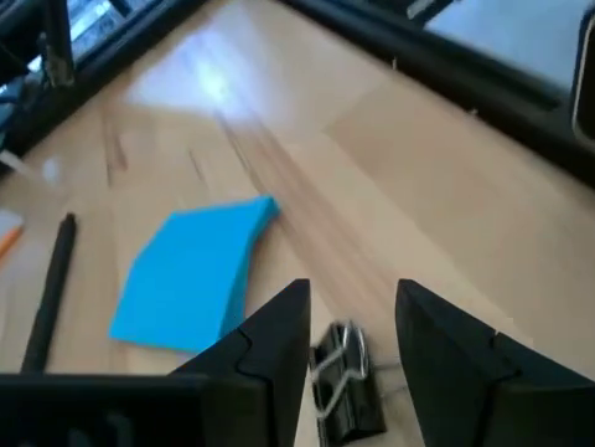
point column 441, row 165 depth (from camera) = 6.2 inches
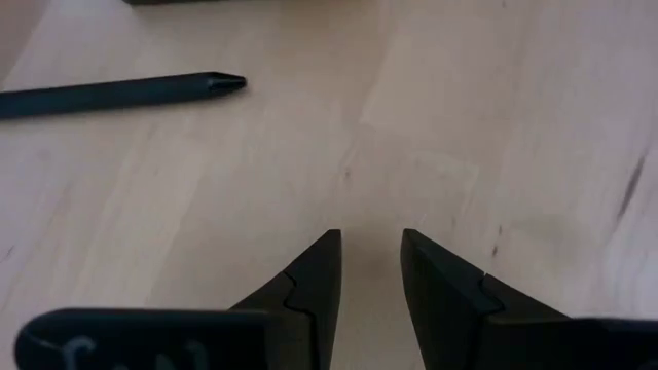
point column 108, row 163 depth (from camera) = 4.9 inches
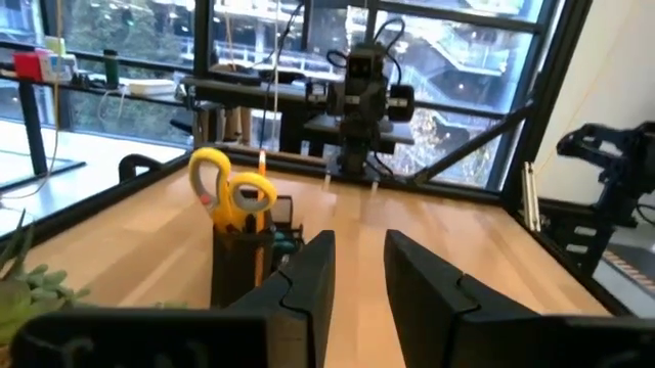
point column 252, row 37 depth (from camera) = 118.8 inches
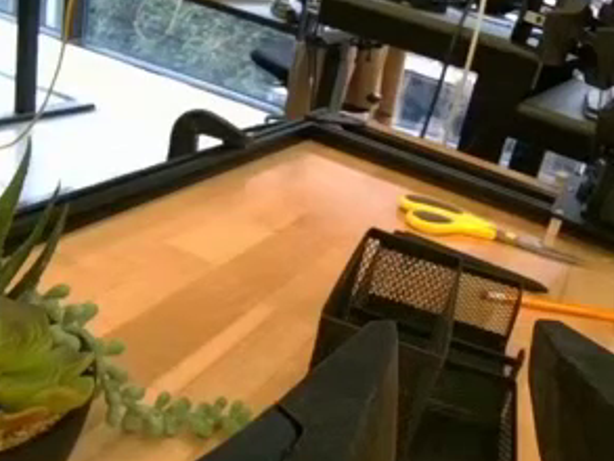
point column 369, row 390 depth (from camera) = 3.1 inches
